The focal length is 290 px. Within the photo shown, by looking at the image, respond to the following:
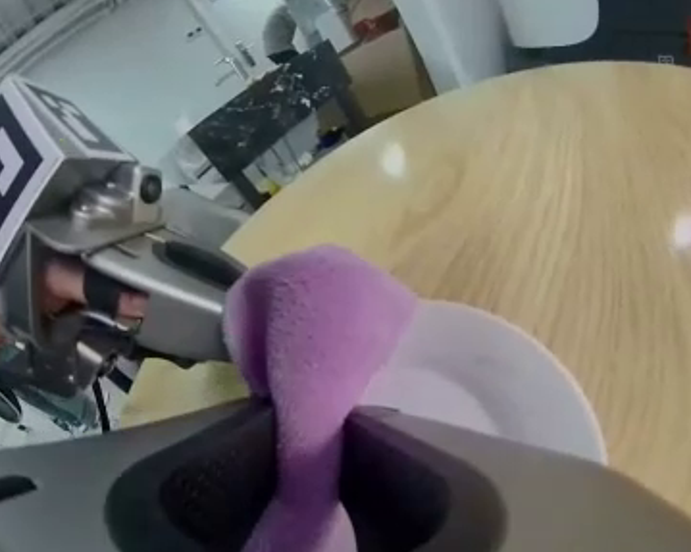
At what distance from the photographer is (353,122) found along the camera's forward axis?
859 mm

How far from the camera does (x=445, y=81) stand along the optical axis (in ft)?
2.629

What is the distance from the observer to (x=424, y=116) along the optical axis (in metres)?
0.298

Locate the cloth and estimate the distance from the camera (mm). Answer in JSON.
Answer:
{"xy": [308, 329], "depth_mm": 98}

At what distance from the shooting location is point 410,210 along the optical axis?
0.203m

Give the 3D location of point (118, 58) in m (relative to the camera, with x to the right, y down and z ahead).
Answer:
(-2.170, -2.137, 1.885)

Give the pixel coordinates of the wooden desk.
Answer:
(653, 214)

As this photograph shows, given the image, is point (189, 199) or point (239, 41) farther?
point (239, 41)

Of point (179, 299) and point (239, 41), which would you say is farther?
point (239, 41)

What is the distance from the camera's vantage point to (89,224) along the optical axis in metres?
0.100

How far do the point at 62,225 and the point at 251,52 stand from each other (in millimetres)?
3745

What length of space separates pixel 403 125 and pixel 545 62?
865mm

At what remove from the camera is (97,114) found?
1952 mm

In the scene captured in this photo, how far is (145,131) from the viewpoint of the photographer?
2.296 metres

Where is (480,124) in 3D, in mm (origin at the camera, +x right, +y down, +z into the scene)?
(124, -134, 234)

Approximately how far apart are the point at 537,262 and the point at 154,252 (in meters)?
0.187

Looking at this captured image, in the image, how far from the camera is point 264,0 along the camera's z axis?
252.7cm

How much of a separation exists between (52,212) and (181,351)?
0.084m

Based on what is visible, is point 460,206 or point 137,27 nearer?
point 460,206
